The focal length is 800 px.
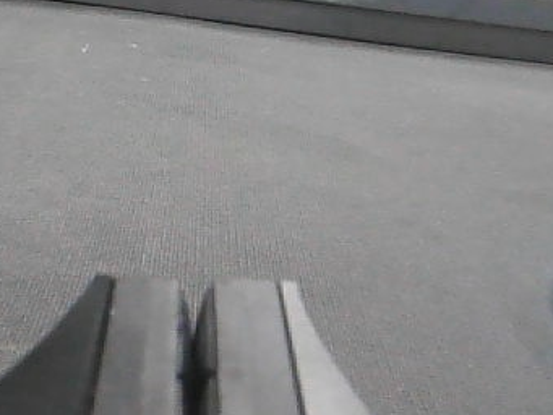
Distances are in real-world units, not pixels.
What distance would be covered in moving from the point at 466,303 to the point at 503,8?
2.194 ft

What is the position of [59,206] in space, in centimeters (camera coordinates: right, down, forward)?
(-12.7, 0.0, 46.1)

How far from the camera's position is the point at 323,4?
99.7 centimetres

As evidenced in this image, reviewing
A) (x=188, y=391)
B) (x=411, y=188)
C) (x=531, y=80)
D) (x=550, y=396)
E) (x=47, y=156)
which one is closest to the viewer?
(x=188, y=391)

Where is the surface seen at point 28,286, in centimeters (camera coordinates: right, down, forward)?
(-11.9, 3.8, 37.8)

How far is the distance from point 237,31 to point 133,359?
883 mm

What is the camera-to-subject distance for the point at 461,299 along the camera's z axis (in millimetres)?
455

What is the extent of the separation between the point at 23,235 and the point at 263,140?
0.823 feet

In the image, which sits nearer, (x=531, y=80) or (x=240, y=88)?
(x=240, y=88)

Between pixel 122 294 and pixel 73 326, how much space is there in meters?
0.01

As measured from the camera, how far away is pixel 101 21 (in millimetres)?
884

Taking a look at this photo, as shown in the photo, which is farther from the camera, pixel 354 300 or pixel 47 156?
pixel 47 156

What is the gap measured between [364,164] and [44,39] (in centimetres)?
37.1

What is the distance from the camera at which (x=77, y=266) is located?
0.41m

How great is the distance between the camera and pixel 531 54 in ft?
3.43

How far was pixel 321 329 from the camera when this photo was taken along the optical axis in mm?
398

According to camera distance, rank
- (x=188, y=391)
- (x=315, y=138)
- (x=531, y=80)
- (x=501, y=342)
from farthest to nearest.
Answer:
(x=531, y=80) → (x=315, y=138) → (x=501, y=342) → (x=188, y=391)

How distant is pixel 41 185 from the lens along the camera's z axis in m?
0.48

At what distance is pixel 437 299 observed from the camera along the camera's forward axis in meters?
0.45

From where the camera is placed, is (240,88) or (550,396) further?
(240,88)

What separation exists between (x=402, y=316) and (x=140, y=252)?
0.462 feet

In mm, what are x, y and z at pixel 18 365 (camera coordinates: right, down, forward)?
(-28, 17, 85)

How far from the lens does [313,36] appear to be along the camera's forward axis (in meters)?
1.00
